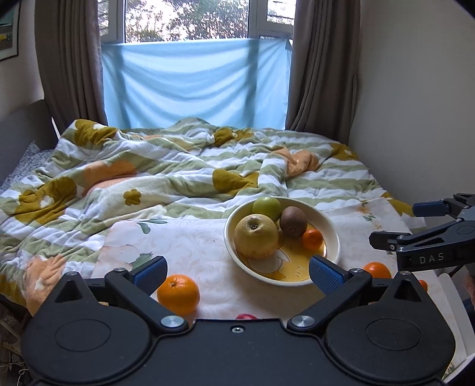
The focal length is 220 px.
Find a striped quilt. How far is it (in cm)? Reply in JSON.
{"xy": [103, 176], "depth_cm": 77.8}
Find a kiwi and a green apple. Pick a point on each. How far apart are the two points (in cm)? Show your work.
Kiwi: at (292, 221), depth ~ 36.8 cm
Green apple: at (269, 207), depth ~ 38.3 cm
Difference across the image ~ 4.5 cm
Depth difference = 38.3 - 36.8 = 1.5 cm
Total distance = sqrt(difference across the image**2 + depth difference**2) = sqrt(4.5**2 + 1.5**2) = 4.7 cm
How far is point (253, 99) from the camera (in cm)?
141.9
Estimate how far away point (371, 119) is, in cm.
105.9
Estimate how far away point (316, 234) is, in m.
0.349
